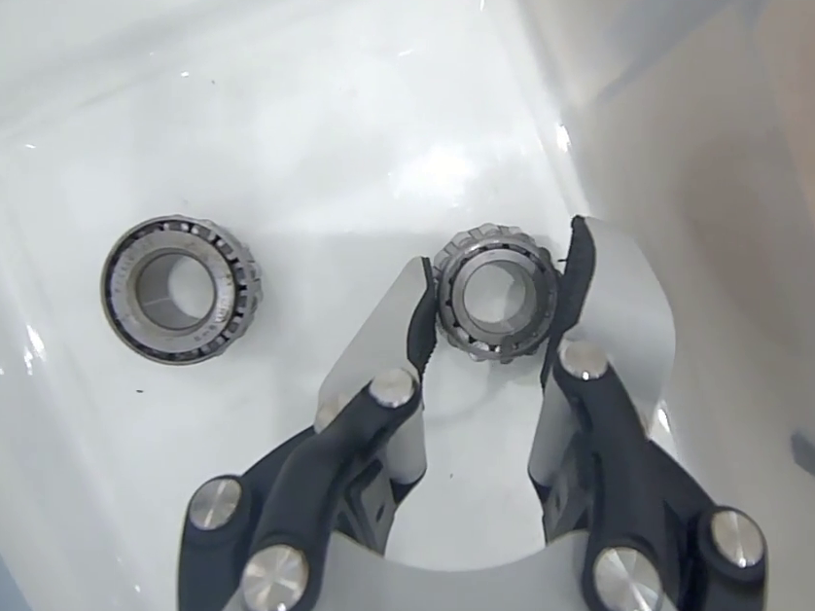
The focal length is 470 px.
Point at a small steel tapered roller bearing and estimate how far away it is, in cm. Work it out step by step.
Pixel: (492, 302)
Endpoints: (488, 223), (506, 362)
Size in pixels = sqrt((506 - 488)^2 + (362 - 223)^2) = 140 px
Real size ≈ 3.7 cm
Distance from the camera = focal length * real size / size in pixels = 470 * 3.7 / 140 = 12.4 cm
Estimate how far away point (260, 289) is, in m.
0.127
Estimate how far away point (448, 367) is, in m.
0.138
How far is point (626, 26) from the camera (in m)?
0.096
